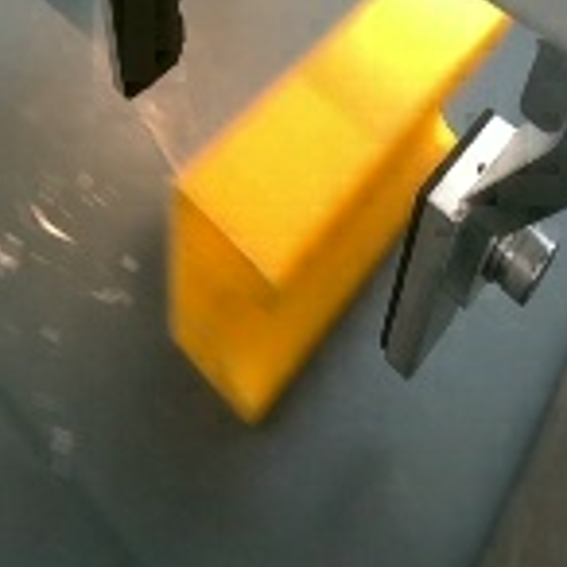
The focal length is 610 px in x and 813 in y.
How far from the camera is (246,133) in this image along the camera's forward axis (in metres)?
0.131

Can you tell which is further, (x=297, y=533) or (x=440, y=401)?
(x=440, y=401)

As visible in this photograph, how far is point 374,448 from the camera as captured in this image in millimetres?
156

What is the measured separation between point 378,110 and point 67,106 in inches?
4.23

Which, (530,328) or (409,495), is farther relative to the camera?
(530,328)

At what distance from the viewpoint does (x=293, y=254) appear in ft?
0.390

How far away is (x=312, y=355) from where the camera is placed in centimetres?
16.5

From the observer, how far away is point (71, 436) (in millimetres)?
146

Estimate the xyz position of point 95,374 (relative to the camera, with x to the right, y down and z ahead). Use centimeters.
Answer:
(-4.9, 1.8, 15.4)

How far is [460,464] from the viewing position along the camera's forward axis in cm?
15.8

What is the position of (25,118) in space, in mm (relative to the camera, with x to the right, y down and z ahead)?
(-83, -40, 189)

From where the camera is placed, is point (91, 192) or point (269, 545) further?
point (91, 192)

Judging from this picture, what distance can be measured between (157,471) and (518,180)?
0.094 metres

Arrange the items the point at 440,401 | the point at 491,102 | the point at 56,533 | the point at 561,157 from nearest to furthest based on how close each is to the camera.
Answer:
the point at 561,157, the point at 56,533, the point at 440,401, the point at 491,102

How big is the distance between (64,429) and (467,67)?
0.398ft

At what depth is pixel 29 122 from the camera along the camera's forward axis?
7.42 inches

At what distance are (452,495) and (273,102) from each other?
8.5 centimetres

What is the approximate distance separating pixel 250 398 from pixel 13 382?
6.1 centimetres

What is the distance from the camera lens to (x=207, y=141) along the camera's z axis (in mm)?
195

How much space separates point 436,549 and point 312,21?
14.9 cm

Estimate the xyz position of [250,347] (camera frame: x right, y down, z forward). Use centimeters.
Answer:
(-0.8, 1.1, 13.6)

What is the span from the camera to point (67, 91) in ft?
0.645

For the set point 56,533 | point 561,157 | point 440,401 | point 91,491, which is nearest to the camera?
point 561,157
